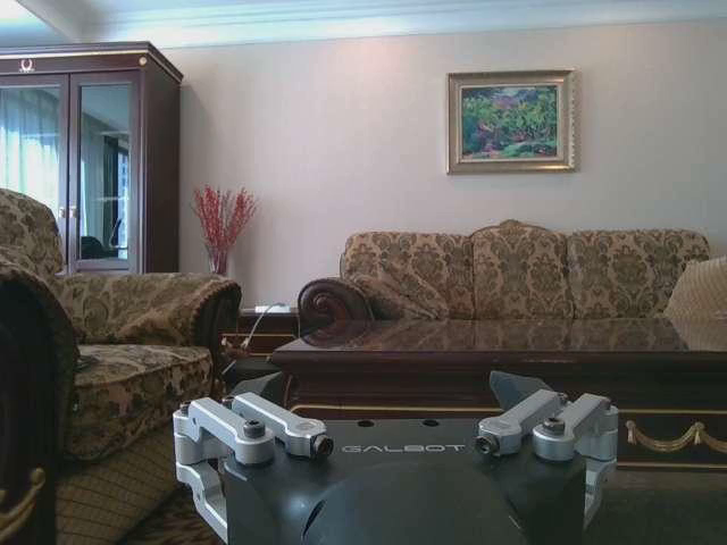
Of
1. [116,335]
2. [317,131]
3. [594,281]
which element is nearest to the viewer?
[116,335]

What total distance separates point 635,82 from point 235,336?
2777mm

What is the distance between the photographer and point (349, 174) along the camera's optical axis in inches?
112.66

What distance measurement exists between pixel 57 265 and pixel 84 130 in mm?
1490

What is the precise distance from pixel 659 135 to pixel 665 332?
2285mm

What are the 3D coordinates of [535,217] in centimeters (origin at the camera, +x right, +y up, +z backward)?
(104.7, 38.5, -275.8)

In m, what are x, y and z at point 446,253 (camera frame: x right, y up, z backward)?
(0.454, 0.146, -2.512)

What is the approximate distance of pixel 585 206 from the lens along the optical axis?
8.959ft

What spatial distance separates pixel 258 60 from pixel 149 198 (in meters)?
1.168

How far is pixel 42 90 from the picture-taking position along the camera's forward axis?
8.628 feet

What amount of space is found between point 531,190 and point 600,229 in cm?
48.1

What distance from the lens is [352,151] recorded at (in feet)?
9.396

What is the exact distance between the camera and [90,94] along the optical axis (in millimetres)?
2608

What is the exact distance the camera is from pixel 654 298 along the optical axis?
2.332 m

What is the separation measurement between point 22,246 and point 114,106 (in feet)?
5.133

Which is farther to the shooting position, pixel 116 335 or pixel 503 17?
pixel 503 17

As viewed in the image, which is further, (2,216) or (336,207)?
(336,207)

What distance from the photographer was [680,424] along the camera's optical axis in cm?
74.7

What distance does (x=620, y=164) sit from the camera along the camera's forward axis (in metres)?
2.717

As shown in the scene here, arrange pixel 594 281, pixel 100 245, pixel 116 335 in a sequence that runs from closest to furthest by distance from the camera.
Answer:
pixel 116 335
pixel 594 281
pixel 100 245

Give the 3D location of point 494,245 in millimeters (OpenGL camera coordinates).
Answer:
(722, 190, -2512)

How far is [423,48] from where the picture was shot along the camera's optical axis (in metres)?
2.845

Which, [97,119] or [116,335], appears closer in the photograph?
[116,335]
